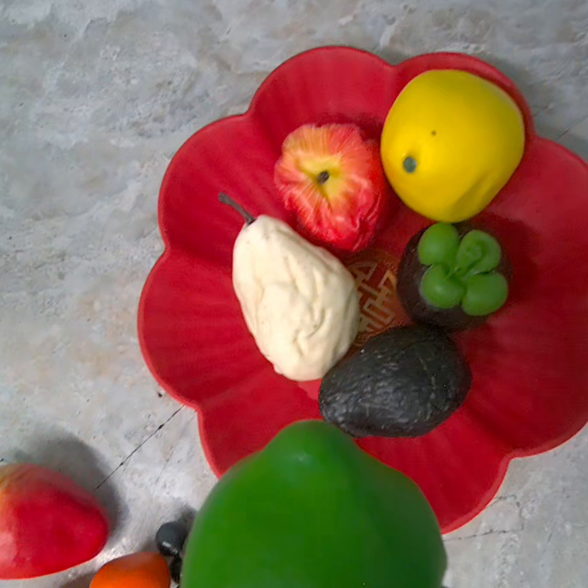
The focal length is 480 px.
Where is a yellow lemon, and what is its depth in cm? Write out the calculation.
Pixel: (450, 141)
Opposite edges: (391, 106), (508, 181)
Size in pixels = √((508 − 391)² + (181 − 106)²) = 139 px
Actual size ≈ 6.5 cm
Depth = focal length × actual size ÷ size in pixels = 480 × 6.5 ÷ 139 = 22.4 cm
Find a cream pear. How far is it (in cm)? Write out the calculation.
Pixel: (294, 300)
Opposite edges: (286, 224), (311, 381)
Size in pixels = √((311 − 286)² + (381 − 224)²) = 159 px
Actual size ≈ 7.9 cm
Depth = focal length × actual size ÷ size in pixels = 480 × 7.9 ÷ 159 = 23.8 cm
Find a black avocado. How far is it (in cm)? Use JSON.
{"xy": [397, 381], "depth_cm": 23.7}
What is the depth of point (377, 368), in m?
0.24
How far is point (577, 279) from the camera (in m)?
0.25
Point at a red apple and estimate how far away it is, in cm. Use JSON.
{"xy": [330, 183], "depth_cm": 24.8}
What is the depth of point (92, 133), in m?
0.34
